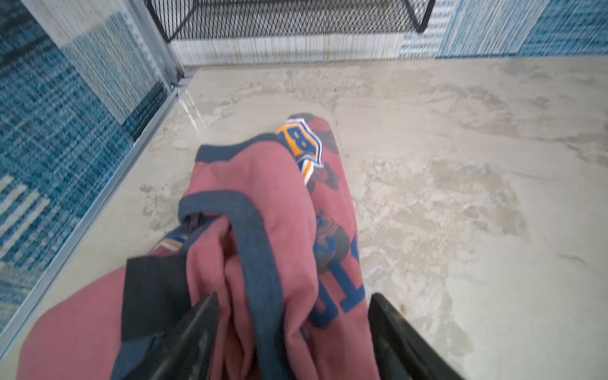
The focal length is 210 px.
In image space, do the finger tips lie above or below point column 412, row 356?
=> Above.
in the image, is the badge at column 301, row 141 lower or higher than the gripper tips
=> Higher.
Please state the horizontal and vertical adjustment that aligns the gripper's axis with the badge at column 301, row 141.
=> Right by 1.0 cm, then up by 3.5 cm.
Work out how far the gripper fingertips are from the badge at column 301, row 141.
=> About 12.6 cm.
